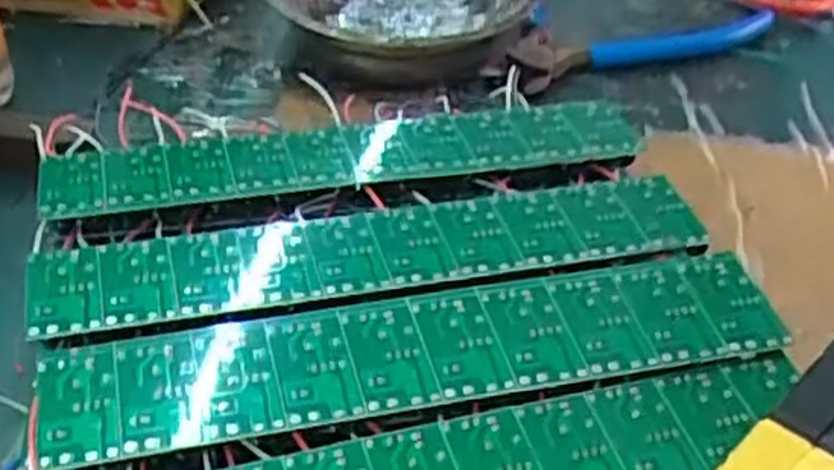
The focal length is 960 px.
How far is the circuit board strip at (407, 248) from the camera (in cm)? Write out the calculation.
Edge pixels: (23, 305), (690, 208)
Actual size ≈ 20.2 cm
Apparent size = √((690 − 23)² + (305 − 208)²) = 674 px
Distance = focal length × actual size / apparent size = 960 × 20.2 / 674 = 28.8 cm
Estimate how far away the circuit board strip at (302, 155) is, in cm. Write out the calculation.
Edge pixels: (39, 190), (632, 125)
Actual size ≈ 20.4 cm
Apparent size = √((632 − 39)² + (190 − 125)²) = 597 px
Distance = focal length × actual size / apparent size = 960 × 20.4 / 597 = 32.8 cm
